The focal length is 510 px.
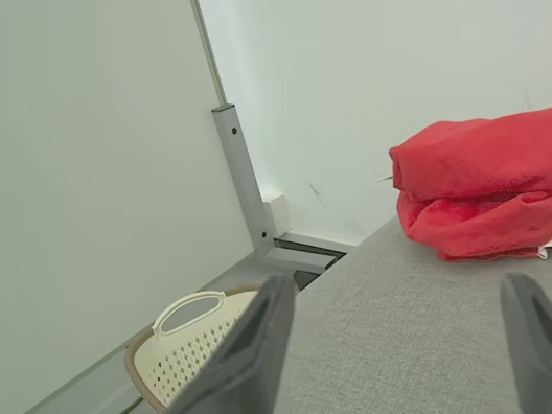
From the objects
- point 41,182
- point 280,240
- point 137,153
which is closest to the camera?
point 41,182

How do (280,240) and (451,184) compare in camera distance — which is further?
(280,240)

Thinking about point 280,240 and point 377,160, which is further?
point 280,240

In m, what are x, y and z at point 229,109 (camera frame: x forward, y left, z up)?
(1.005, 0.078, 0.178)

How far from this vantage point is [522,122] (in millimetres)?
353

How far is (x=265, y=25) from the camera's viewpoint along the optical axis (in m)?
0.99

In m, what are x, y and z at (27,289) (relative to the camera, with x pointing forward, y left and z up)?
(0.806, 0.352, -0.122)

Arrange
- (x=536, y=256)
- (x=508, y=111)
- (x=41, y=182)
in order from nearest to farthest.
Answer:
(x=536, y=256) → (x=508, y=111) → (x=41, y=182)

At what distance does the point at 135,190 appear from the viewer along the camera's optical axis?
0.91 metres

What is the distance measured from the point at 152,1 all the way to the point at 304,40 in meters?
0.25

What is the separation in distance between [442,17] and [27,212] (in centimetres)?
66.1

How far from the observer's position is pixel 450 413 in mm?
249

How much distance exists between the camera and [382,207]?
949mm

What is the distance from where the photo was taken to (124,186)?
2.939 ft

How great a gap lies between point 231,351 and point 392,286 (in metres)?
0.30

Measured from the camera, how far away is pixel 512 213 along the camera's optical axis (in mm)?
315

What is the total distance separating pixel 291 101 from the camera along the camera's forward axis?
3.329 ft

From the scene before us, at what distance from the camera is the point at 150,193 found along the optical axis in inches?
36.45

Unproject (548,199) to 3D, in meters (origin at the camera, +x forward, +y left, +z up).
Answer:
(0.317, -0.184, 0.008)

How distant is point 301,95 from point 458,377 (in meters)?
0.79

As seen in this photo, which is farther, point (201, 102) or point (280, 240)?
point (280, 240)

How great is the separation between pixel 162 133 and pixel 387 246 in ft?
1.97

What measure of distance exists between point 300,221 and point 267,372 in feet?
3.39
